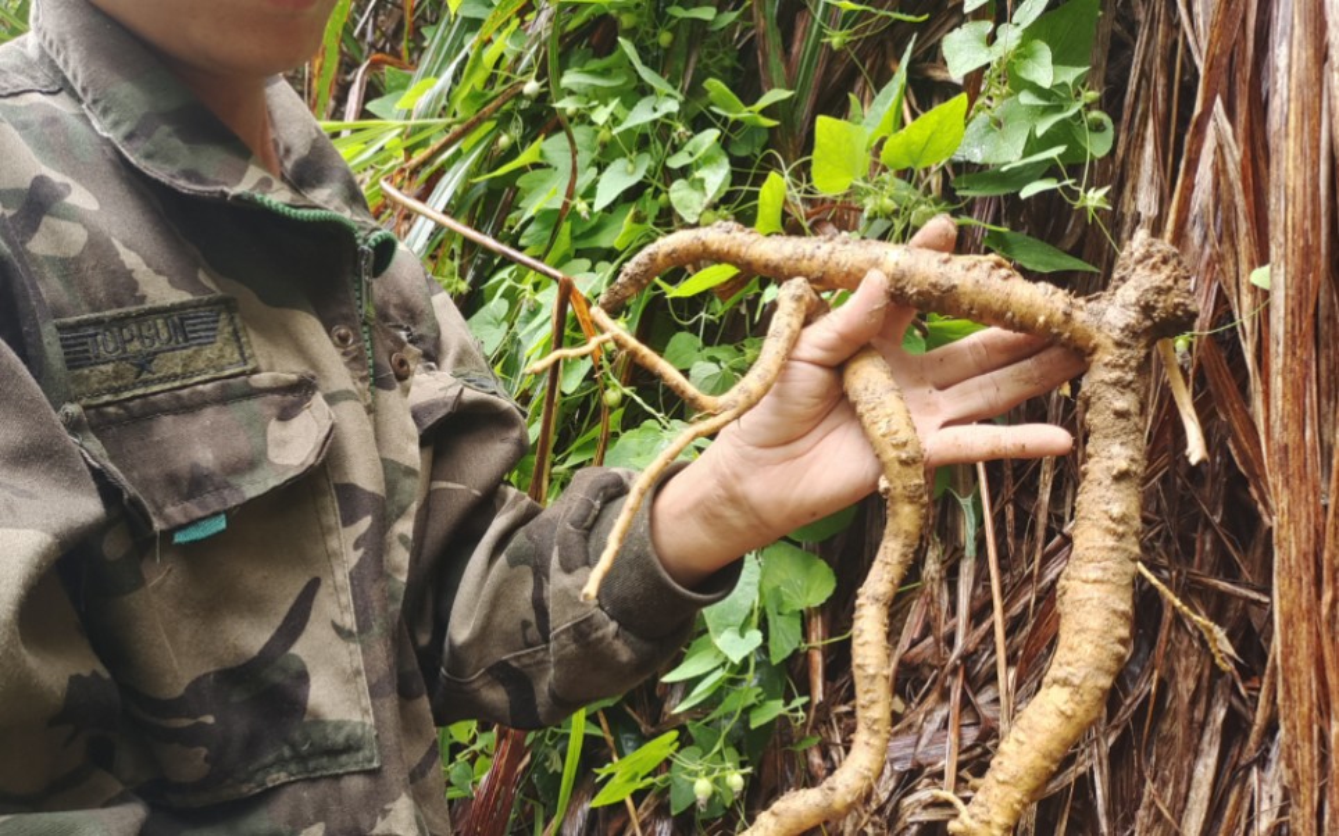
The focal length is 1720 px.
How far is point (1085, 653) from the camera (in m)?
0.709
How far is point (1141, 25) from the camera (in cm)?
88.3
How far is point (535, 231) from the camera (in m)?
1.116
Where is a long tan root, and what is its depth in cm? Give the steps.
Location: (1095, 540)
Edges: (1007, 832), (1166, 245)
Size in pixels = sqrt((1166 - 1007)^2 + (832 - 245)^2) = 608 px
True size ≈ 25.6 cm
Distance = focal length * true size / size in pixels = 1720 * 25.6 / 608 = 72.4 cm
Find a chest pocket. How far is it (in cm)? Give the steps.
Location: (225, 589)
Edges: (200, 385), (250, 793)
Size in pixels = sqrt((250 - 200)^2 + (793 - 385)^2) = 411 px
True size ≈ 17.5 cm
Distance = focal length * true size / size in pixels = 1720 * 17.5 / 411 = 73.2 cm
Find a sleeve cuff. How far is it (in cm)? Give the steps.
Location: (650, 579)
Edges: (602, 508), (685, 624)
Size in pixels = sqrt((685 - 602)^2 + (624 - 508)^2) = 143 px
True size ≈ 6.7 cm
Distance = focal length * true size / size in pixels = 1720 * 6.7 / 143 = 80.6 cm
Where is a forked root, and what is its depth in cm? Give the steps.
Location: (722, 407)
Edges: (581, 596), (806, 282)
Size in pixels = sqrt((806 - 581)^2 + (596 - 282)^2) = 386 px
True size ≈ 16.4 cm
Distance = focal length * true size / size in pixels = 1720 * 16.4 / 386 = 73.1 cm
